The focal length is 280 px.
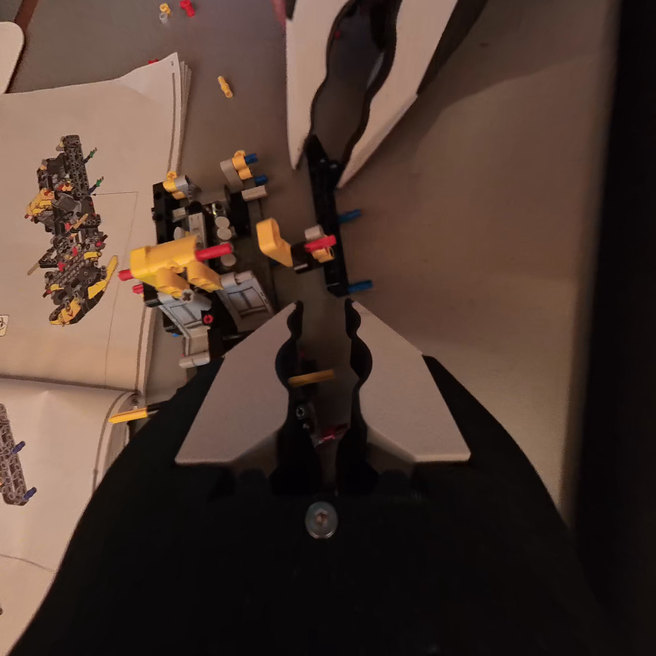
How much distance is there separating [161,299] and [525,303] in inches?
7.98

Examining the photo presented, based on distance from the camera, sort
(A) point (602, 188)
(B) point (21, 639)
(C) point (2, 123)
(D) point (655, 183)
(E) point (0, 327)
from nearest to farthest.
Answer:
(B) point (21, 639) < (D) point (655, 183) < (A) point (602, 188) < (E) point (0, 327) < (C) point (2, 123)

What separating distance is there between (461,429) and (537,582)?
1.20 inches

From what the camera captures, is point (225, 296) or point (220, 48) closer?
point (225, 296)

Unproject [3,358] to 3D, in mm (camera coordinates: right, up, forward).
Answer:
(-243, -23, 206)

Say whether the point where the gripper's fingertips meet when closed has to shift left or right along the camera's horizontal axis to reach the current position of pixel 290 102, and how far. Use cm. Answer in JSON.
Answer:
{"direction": "left", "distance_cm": 2.1}

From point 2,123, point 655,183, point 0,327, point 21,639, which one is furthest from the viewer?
point 2,123

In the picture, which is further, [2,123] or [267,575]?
[2,123]

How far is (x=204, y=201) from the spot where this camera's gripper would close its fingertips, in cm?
11.6

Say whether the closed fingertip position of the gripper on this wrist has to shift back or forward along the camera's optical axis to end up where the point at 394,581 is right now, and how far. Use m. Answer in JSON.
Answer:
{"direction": "back", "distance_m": 0.110}

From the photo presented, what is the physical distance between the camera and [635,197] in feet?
0.476

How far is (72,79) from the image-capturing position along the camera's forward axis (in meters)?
0.247

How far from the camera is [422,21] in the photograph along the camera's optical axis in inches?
5.16

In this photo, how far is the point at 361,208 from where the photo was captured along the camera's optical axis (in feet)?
0.608

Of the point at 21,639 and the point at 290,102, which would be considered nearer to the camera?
the point at 21,639

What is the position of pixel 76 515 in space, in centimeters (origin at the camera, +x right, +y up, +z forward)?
(-15.7, -11.7, 17.2)

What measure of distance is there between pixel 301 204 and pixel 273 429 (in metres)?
0.167

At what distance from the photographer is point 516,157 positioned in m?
0.174

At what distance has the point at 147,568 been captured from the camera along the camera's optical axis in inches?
1.72

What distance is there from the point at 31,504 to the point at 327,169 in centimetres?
28.7

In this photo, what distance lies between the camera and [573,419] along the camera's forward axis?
0.147m

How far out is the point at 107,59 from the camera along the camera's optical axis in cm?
24.5

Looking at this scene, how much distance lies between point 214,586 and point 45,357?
9.72 inches

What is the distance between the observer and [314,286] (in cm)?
18.2

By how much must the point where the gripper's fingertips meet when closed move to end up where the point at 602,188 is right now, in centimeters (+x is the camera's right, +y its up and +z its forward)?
(16.3, 6.8, 1.1)

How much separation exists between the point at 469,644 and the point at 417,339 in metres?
0.139

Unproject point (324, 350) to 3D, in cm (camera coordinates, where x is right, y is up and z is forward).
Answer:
(-0.2, -1.4, 17.4)
